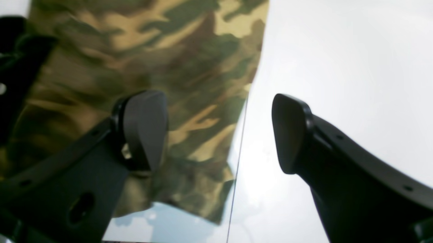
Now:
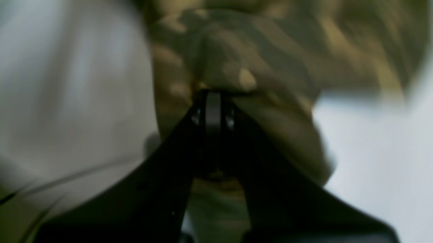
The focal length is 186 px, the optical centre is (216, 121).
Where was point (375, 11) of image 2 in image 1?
[163, 82]
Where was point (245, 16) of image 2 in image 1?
[99, 103]
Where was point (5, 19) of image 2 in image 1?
out of view
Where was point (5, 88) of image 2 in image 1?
out of view
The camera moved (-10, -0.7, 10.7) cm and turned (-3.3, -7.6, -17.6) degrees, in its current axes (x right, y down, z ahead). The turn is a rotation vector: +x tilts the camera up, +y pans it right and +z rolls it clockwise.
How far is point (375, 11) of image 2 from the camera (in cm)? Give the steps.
Same point in image 1: (163, 82)
Lens distortion: small
Without the rotation = (163, 82) rotated by (3.3, 7.6, 17.6) degrees = (203, 61)
Shift in x = 203 - 375 = -172 px
Pixels from centre = 203 - 216 = -13 px
Depth = (focal length · move right - pixels from centre · move ahead) / shift = (186 · (-10) - (-13) · 10.7) / (-172) = (-1860 - (-139.1)) / (-172) = -1720.9 / (-172) = 10.0 cm
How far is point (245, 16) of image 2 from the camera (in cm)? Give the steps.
Same point in image 1: (99, 103)
Lens distortion: small
Without the rotation = (99, 103) rotated by (3.3, 7.6, 17.6) degrees = (141, 65)
Shift in x = 141 - 245 = -104 px
Pixels from centre = 141 - 216 = -75 px
Depth = (focal length · move right - pixels from centre · move ahead) / shift = (186 · (-10) - (-75) · 10.7) / (-104) = (-1860 - (-802.5)) / (-104) = -1057.5 / (-104) = 10.2 cm
